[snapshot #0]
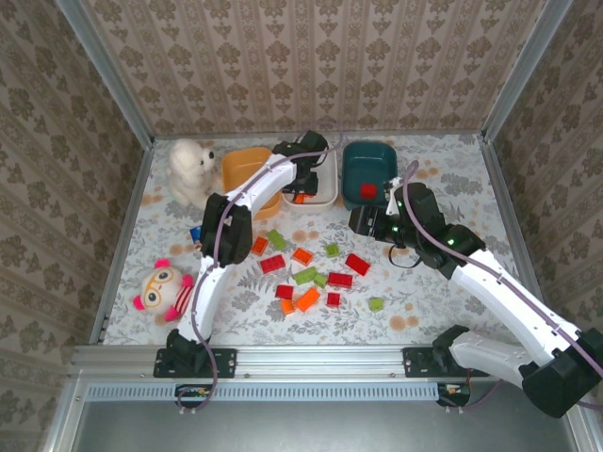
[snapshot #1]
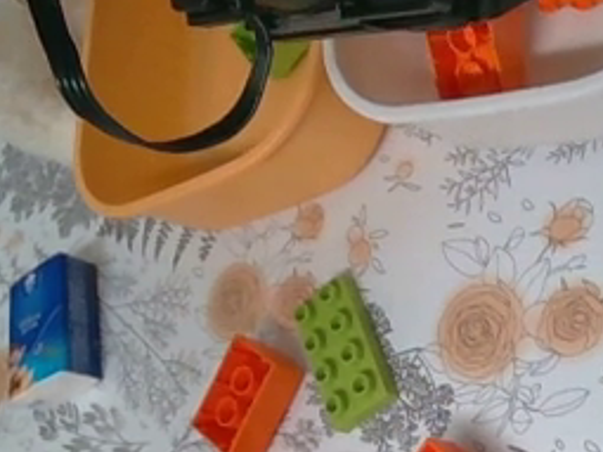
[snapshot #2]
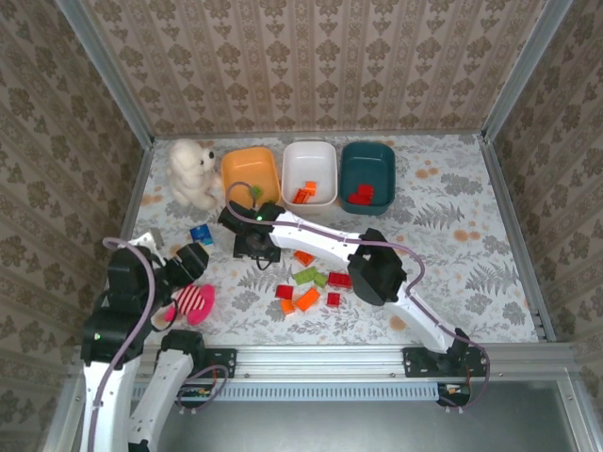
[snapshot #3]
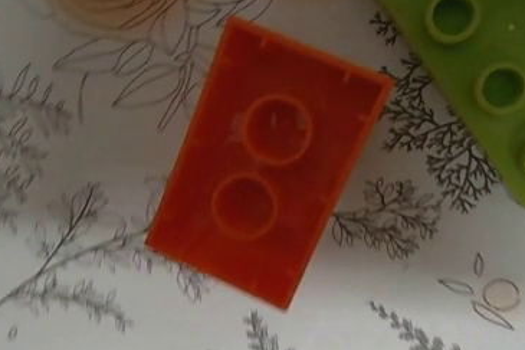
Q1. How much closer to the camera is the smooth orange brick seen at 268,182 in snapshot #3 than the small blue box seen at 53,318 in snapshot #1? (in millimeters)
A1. 397

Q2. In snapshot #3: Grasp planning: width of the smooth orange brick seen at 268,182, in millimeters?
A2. 31

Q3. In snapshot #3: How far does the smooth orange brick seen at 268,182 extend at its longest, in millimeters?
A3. 46

